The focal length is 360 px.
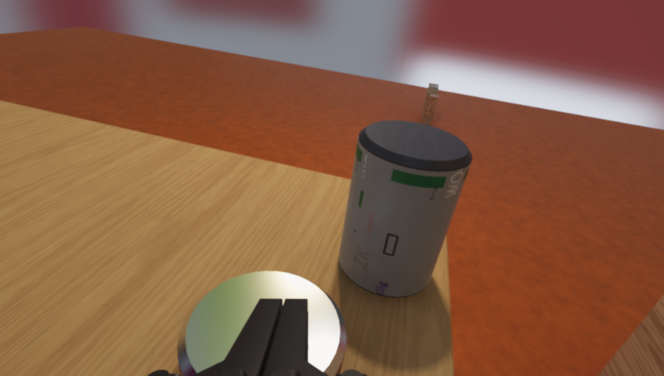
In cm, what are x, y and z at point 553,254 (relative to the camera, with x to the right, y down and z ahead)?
(101.5, 30.4, 163.1)

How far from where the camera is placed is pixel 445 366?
213 millimetres

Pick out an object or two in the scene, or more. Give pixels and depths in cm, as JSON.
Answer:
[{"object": "can", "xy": [236, 305], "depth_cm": 19.1}]

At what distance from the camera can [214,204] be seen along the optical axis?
1.088 feet

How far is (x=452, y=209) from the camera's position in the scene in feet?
0.75

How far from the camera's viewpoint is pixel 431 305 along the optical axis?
0.25 metres

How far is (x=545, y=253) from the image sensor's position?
162.9 centimetres

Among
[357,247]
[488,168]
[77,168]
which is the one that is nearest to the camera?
[357,247]

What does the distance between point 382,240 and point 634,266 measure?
77.36 inches

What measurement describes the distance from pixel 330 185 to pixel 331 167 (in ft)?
5.73

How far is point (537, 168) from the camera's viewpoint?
8.223ft

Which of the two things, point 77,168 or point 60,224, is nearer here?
point 60,224

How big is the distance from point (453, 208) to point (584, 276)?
1667 millimetres

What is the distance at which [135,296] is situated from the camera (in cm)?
23.1

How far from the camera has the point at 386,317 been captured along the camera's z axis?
0.788 ft

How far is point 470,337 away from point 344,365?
1134 mm

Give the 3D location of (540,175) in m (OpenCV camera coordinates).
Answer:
(1.405, -0.082, 2.393)

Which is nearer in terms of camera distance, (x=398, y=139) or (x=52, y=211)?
(x=398, y=139)
